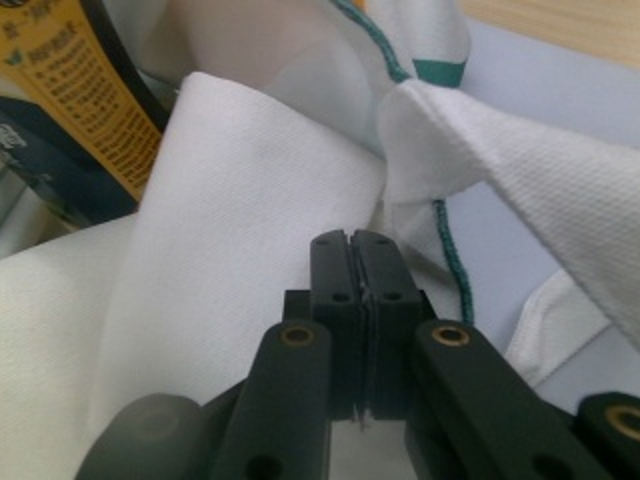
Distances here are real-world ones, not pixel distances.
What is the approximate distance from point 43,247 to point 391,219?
11.0 cm

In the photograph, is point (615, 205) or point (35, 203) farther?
point (35, 203)

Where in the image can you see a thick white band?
(591, 241)

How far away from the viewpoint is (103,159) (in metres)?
0.131

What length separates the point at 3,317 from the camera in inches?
4.87

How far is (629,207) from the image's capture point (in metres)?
0.065

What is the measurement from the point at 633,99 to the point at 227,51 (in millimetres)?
176

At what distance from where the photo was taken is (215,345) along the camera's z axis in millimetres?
103

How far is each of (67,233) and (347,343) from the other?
0.148 metres

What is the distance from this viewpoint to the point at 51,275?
13.1 cm

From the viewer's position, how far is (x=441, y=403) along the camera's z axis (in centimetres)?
6.1

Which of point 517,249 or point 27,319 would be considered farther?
point 517,249

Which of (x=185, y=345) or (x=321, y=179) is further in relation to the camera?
(x=321, y=179)

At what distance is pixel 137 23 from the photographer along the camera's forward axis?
0.483 feet

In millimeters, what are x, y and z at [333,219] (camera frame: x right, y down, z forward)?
(4, -6, 122)

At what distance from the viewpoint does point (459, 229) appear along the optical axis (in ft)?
0.568

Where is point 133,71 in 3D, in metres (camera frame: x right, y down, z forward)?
(-0.058, -0.053, 0.134)

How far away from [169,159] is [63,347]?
0.204 ft
